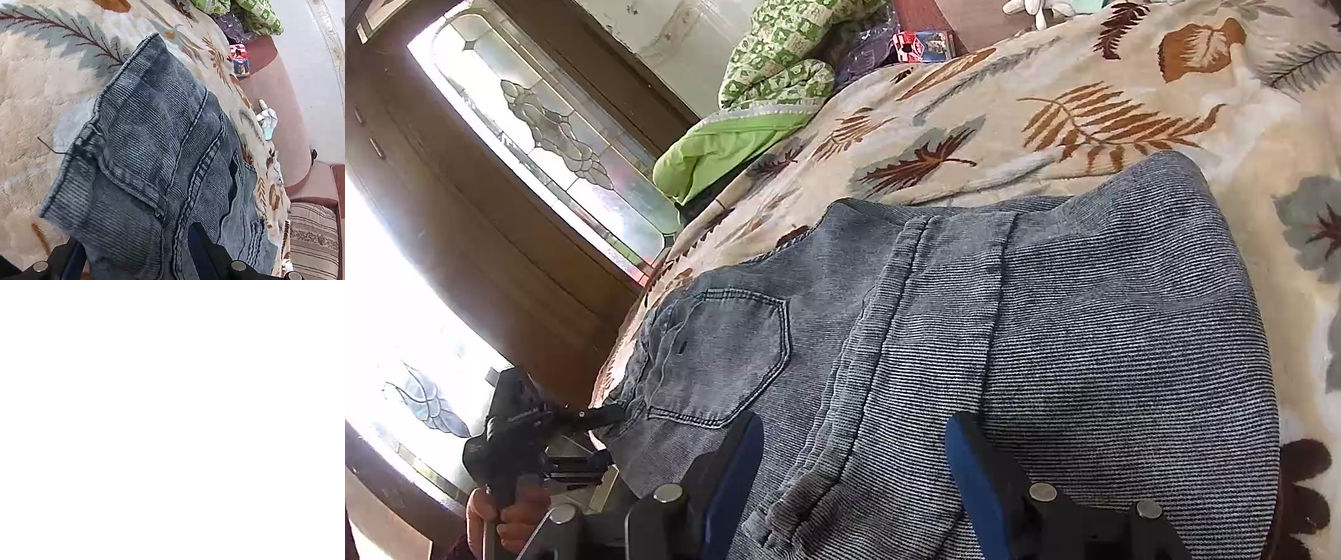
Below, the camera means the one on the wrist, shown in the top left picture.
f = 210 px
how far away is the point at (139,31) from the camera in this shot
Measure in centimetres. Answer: The point at (139,31) sits about 21.6 centimetres away.
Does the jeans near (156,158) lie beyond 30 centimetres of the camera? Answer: No.
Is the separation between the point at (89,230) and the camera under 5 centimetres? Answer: No.
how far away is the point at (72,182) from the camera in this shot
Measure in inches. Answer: The point at (72,182) sits about 3.1 inches away.
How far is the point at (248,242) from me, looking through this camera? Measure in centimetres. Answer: 27.0 centimetres.
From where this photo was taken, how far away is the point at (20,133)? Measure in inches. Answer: I'd say 3.5 inches.
